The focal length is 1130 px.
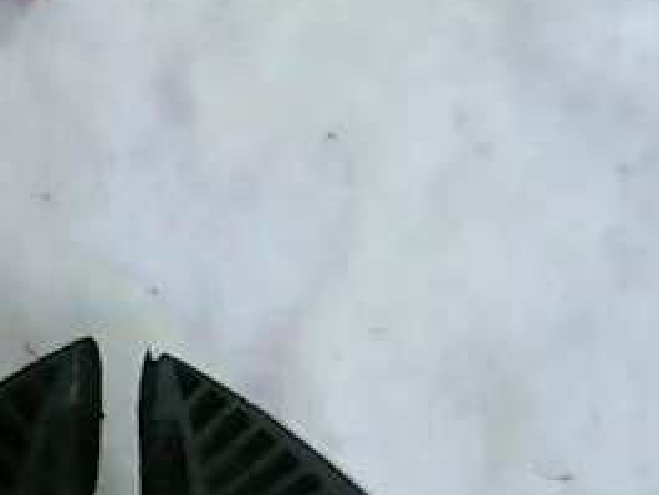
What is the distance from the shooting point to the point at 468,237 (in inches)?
6.37

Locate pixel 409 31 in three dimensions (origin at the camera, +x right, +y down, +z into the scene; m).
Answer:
(0.011, -0.031, 0.164)

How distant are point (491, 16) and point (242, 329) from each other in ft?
0.186

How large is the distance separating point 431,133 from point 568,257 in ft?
0.083

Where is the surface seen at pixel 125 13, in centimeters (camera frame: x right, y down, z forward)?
(-2.9, -3.4, 15.9)

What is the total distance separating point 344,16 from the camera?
6.42 inches

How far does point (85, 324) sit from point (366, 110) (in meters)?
0.050

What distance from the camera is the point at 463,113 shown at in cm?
16.4

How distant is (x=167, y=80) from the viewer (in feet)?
0.520

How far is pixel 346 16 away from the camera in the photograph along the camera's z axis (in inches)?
6.42

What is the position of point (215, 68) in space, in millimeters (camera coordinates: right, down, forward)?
(-16, -25, 160)

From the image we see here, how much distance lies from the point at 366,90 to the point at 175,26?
29 mm

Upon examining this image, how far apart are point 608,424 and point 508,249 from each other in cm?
2.7

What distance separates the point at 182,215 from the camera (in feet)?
0.514

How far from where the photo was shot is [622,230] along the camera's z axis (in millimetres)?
166

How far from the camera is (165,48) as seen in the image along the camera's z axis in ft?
0.522

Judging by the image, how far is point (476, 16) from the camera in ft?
0.544
